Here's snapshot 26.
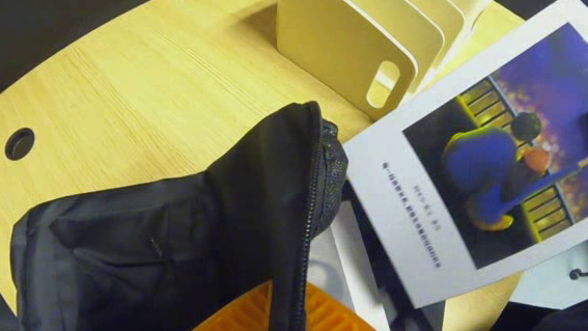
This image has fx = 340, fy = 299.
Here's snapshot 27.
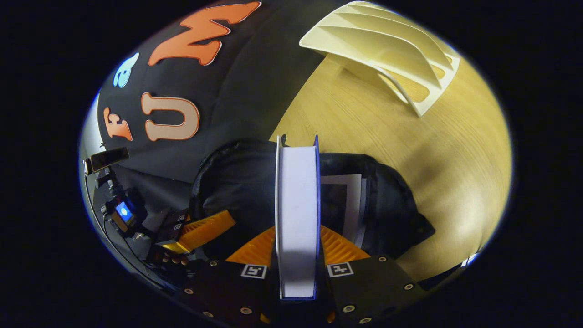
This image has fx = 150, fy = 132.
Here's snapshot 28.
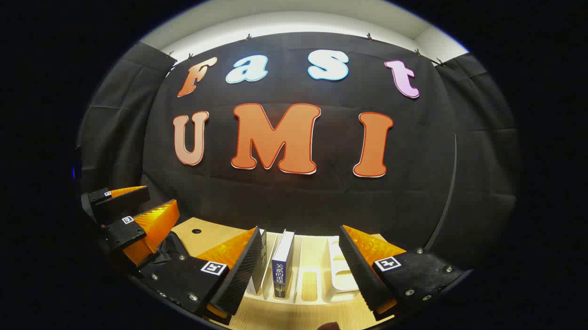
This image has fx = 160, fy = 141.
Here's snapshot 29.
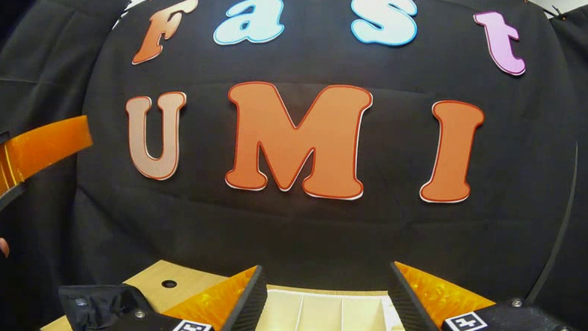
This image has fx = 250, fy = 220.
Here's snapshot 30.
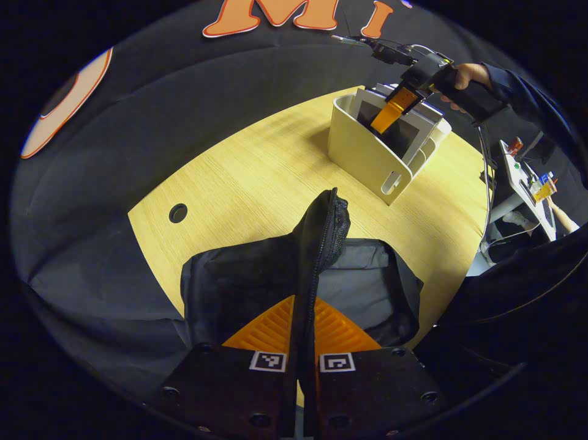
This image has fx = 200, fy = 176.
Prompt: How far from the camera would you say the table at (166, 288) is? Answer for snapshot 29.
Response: About 62 centimetres.

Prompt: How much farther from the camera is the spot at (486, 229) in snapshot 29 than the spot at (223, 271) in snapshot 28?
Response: 45 centimetres.

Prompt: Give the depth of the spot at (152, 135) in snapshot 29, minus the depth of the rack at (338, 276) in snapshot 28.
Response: 46 centimetres.

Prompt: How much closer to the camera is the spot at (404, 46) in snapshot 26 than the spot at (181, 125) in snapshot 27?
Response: 10 centimetres.

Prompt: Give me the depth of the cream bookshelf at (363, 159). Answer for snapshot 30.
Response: About 38 centimetres.

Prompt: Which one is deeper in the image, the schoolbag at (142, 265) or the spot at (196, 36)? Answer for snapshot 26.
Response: The spot at (196, 36).

